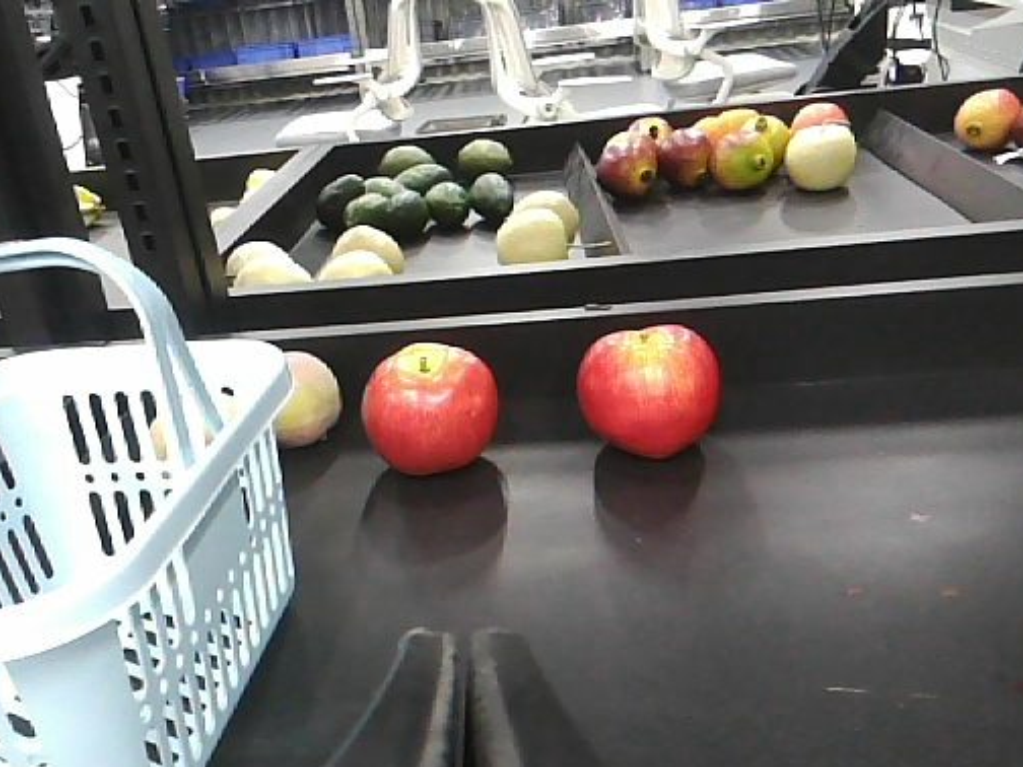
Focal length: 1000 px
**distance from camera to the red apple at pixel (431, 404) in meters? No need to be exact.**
0.68 m

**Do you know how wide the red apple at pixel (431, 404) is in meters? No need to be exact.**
0.10 m

